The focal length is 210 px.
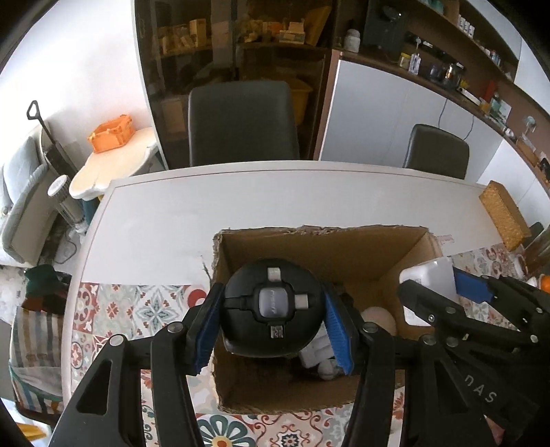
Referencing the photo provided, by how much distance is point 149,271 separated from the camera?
1.025 feet

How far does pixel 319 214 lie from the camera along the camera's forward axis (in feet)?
1.31

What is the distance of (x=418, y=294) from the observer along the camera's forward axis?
0.345 ft

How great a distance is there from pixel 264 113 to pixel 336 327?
0.75 metres

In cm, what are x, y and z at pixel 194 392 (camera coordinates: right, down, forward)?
(-10.7, 21.6, 21.2)

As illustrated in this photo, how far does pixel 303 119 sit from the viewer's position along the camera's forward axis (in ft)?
3.28

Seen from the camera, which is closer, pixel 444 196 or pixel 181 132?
pixel 444 196

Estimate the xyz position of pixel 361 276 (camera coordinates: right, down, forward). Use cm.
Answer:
(12.8, 6.2, 28.4)

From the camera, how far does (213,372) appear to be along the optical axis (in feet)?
0.37

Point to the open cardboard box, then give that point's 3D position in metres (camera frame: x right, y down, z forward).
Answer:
(320, 248), at (0.047, 0.014, 0.208)

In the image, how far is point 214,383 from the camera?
0.11 metres

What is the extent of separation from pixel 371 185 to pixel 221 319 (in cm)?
47.6

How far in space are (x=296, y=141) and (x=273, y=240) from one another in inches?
26.61

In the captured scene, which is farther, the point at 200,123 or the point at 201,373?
the point at 200,123

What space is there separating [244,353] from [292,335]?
0.03 meters

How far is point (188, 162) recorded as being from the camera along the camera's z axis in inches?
43.79

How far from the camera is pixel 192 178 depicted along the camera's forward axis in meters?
0.45

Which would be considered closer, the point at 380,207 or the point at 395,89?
the point at 380,207
